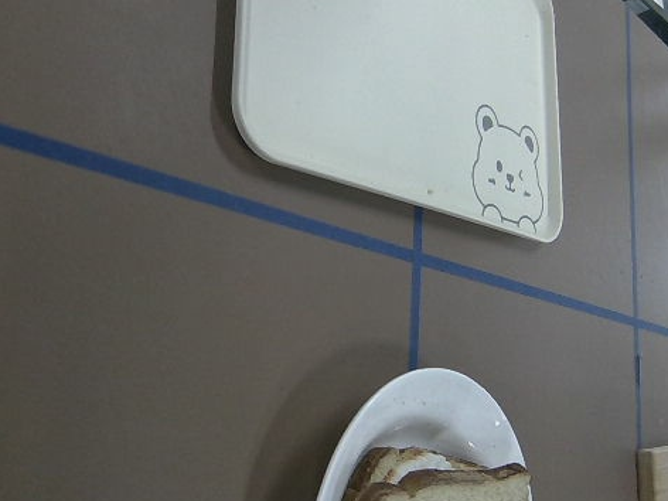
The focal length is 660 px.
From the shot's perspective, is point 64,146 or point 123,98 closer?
point 64,146

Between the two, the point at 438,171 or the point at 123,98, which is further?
the point at 438,171

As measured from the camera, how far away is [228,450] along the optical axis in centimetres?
35.5

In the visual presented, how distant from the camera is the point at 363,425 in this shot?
0.388 meters

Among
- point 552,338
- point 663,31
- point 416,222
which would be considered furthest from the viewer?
point 663,31

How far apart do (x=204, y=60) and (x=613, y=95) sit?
0.574 metres

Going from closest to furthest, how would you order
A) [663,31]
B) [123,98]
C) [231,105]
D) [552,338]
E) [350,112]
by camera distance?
[123,98] → [231,105] → [350,112] → [552,338] → [663,31]

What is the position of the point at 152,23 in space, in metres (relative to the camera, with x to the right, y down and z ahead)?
(-0.098, -0.122, 0.350)

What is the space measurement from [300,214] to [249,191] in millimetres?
41

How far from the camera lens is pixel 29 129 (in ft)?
0.973

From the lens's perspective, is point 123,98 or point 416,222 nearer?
point 123,98

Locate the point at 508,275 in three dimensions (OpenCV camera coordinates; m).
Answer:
(0.150, 0.022, 0.577)

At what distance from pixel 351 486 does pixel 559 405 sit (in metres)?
0.306

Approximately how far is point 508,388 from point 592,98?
362 mm

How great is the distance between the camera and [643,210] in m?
0.808

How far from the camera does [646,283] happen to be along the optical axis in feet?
2.583

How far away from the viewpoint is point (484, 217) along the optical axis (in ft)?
1.802

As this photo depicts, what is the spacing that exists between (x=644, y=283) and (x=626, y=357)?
0.343 feet

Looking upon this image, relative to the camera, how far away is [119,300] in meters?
0.319

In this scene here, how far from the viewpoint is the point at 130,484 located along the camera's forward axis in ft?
1.023

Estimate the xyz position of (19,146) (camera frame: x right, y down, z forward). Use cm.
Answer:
(-14.4, -4.8, 29.3)

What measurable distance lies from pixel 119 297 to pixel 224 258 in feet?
0.223

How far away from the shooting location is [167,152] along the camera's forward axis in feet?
1.141
